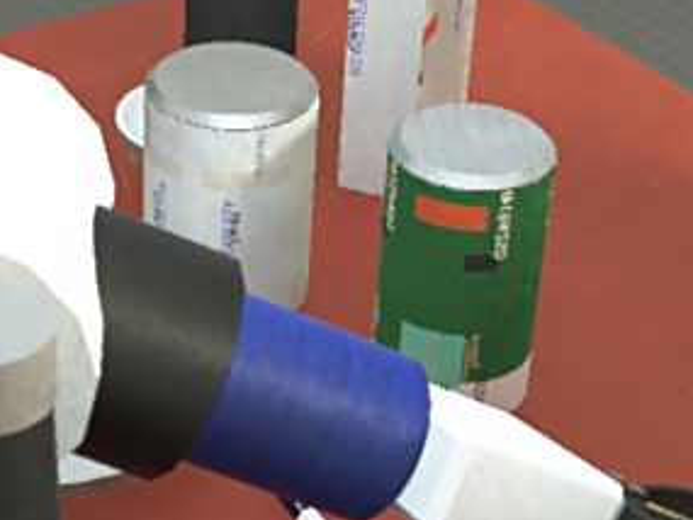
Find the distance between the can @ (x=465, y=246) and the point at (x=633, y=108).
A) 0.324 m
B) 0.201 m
A
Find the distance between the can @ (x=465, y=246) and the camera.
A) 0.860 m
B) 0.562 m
A
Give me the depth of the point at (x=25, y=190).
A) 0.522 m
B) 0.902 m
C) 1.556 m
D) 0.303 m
A
